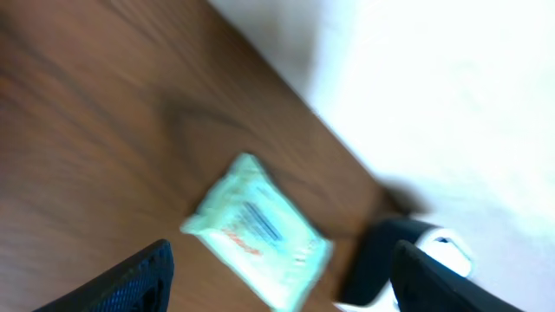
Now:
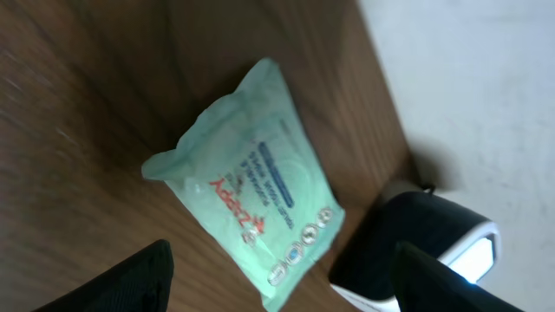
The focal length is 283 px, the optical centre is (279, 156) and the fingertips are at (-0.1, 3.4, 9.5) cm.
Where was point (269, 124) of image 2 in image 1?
[251, 190]
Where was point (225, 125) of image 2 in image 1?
[224, 195]
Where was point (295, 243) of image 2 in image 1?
[289, 267]
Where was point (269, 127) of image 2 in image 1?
[252, 192]
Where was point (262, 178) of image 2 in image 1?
[251, 223]
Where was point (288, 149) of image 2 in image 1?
[268, 203]
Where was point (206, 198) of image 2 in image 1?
[221, 240]
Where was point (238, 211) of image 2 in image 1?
[242, 246]
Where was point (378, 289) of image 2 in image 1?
[368, 296]
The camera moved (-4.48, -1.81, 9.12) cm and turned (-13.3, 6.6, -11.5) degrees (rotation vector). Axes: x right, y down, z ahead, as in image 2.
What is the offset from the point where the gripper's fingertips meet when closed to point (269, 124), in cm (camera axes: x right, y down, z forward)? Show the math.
Same point in image 1: (251, 190)
Lens distortion: small
Without the rotation = (251, 190) rotated by (13.3, -6.6, 11.5) degrees = (218, 115)
Parallax in x = 218 − 269 = -51 px
Pixels from centre = 218 − 279 = -61 px
Depth = (focal length × move right − pixels from centre × move ahead) / parallax = (283 × (-4.48) − (-61) × 9.12) / (-51) = (-1267.84 − (-556.32)) / (-51) = -711.52 / (-51) = 14.0 cm
Right of the camera = (x − centre x) × depth / focal length = (269 − 279) × 14.0 / 283 = -0.5 cm
Down from the camera = (y − centre y) × depth / focal length = (124 − 156) × 14.0 / 283 = -1.6 cm
Offset = (right, down, depth) − fingertips = (-0.5, -1.6, 14.0) − (-0.1, 3.4, 9.5) = (-0.4, -5.0, 4.5) cm
Between the fingers? no
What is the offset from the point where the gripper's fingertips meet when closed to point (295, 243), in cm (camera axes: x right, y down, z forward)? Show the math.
Same point in image 1: (289, 267)
Lens distortion: small
Without the rotation = (289, 267) rotated by (13.3, -6.6, 11.5) degrees = (242, 194)
Parallax in x = 242 − 295 = -53 px
Pixels from centre = 242 − 279 = -37 px
Depth = (focal length × move right − pixels from centre × move ahead) / parallax = (283 × (-4.48) − (-37) × 9.12) / (-53) = (-1267.84 − (-337.44)) / (-53) = -930.4 / (-53) = 17.6 cm
Right of the camera = (x − centre x) × depth / focal length = (295 − 279) × 17.6 / 283 = 1.0 cm
Down from the camera = (y − centre y) × depth / focal length = (243 − 156) × 17.6 / 283 = 5.4 cm
Offset = (right, down, depth) − fingertips = (1.0, 5.4, 17.6) − (-0.1, 3.4, 9.5) = (1.1, 2.0, 8.1) cm
Between the fingers? no
